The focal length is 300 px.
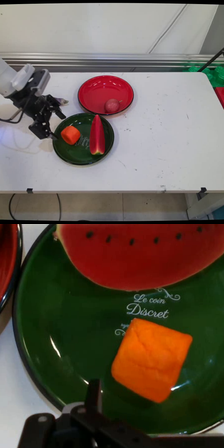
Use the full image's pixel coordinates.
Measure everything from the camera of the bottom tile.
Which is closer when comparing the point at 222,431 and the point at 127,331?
the point at 127,331

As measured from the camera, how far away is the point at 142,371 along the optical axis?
220mm

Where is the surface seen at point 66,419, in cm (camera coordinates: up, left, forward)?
(-3.6, 1.9, 12.9)

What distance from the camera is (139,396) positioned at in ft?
0.869

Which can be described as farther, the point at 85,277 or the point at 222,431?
the point at 85,277

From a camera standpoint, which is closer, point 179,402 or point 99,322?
point 179,402

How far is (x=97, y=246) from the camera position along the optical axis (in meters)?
0.232

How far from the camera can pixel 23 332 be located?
0.827 feet

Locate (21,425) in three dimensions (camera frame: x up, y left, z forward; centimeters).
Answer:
(-7.8, 7.8, 26.4)

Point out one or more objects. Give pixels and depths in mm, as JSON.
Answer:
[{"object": "orange block", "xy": [151, 358], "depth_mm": 219}]

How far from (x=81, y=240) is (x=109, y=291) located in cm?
7.4

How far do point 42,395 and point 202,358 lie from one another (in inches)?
5.81

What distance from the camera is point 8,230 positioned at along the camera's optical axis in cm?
28.6

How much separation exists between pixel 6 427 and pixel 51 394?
6.1 cm

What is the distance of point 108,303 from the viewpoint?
28.8cm

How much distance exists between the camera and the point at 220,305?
28.5 cm

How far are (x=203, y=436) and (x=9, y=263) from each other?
22.4 centimetres

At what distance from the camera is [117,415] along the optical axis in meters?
0.255
